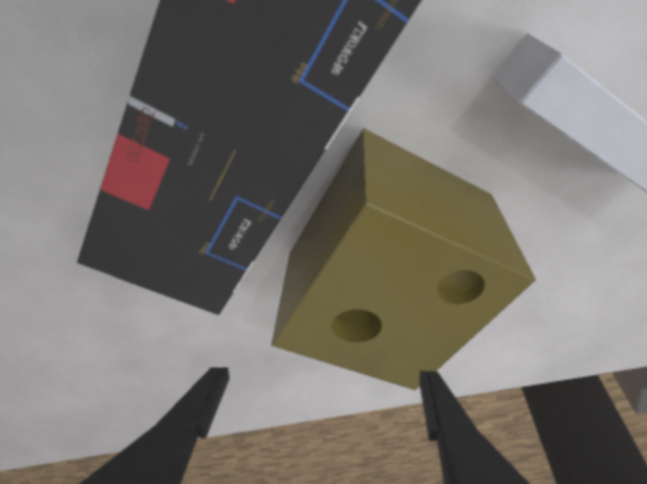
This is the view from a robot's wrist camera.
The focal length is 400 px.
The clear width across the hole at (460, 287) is 17 millimeters.
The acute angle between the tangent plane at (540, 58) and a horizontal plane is 90 deg.
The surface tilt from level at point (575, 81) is 0 deg.
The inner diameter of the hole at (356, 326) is 20 millimeters.
